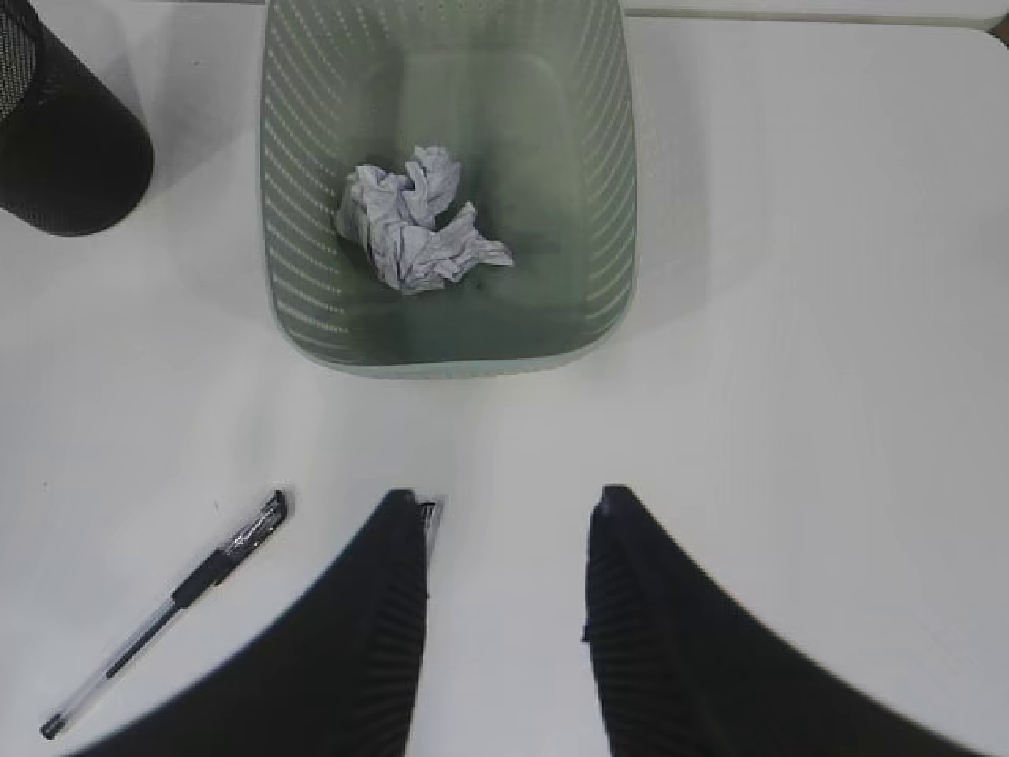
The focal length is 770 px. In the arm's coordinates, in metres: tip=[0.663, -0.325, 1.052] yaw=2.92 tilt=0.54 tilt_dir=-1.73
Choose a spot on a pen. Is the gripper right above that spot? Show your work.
Pen: pixel (226, 559)
Spot straight below the gripper: (511, 457)
Error right in the image: about -0.136 m
Error up in the image: about -0.047 m
Image right, in the arm's axes = (cos(yaw), sin(yaw)) = (cos(2.92), sin(2.92)) = (-0.976, 0.220)
Image up, in the arm's axes = (-sin(yaw), cos(yaw)) = (-0.220, -0.976)
Move = error right * image right + error up * image up = -0.136 * (-0.976, 0.220) + (-0.047) * (-0.220, -0.976) = (0.143, 0.016) m
Target = tip + move = (0.663, -0.325) + (0.143, 0.016) = (0.806, -0.309) m
Length of the move = sqrt(0.143^2 + 0.016^2) = 0.144 m
Lined up (within 0.02 m)? 0.144 >= 0.02, so no
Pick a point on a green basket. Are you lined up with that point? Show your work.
Green basket: pixel (516, 85)
Spot straight below the gripper: (511, 457)
Error right in the image: about 0.004 m
Error up in the image: about 0.198 m
Image right, in the arm's axes = (cos(yaw), sin(yaw)) = (cos(2.92), sin(2.92)) = (-0.976, 0.220)
Image up, in the arm's axes = (-sin(yaw), cos(yaw)) = (-0.220, -0.976)
Move = error right * image right + error up * image up = 0.004 * (-0.976, 0.220) + 0.198 * (-0.220, -0.976) = (-0.047, -0.192) m
Target = tip + move = (0.663, -0.325) + (-0.047, -0.192) = (0.616, -0.517) m
Length of the move = sqrt((-0.047)^2 + (-0.192)^2) = 0.198 m
Lined up (within 0.02 m)? 0.198 >= 0.02, so no
